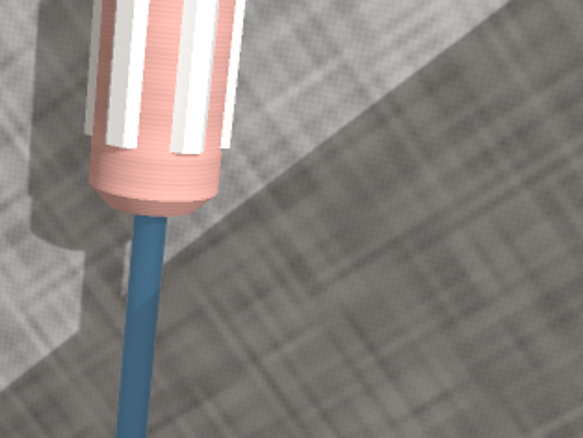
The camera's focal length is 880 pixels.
**Which object lies further away from the lens, the screwdriver at 160,108 or the spot at 487,425?**
the spot at 487,425

**Can you tell how far the spot at 149,130 is from the camera?**
11.8 cm

**What's the straight distance from the spot at 182,424 over to the screwdriver at 160,108?**
5.9 cm

**Taking depth into account, what's the distance between the spot at 320,15 and the spot at 43,390?**
7.8 cm

**How far is the spot at 182,424 from me, looking through this camera?**
15.0 cm

**Measure the straight-line distance from the spot at 487,425 to the spot at 244,93.**
6.6 cm

**how far away is the spot at 43,390 from the camera in this shot**
15.0 cm

